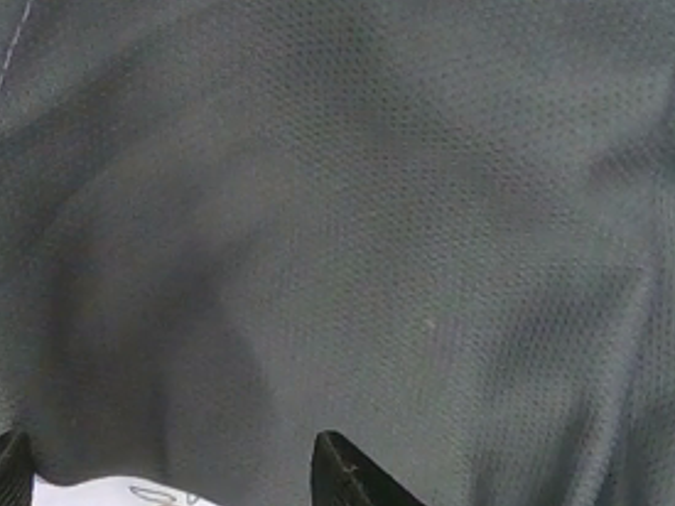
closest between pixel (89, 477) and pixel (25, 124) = pixel (25, 124)
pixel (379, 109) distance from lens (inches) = 5.8
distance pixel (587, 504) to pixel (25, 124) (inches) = 4.8
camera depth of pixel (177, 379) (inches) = 7.0
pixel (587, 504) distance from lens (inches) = 7.2
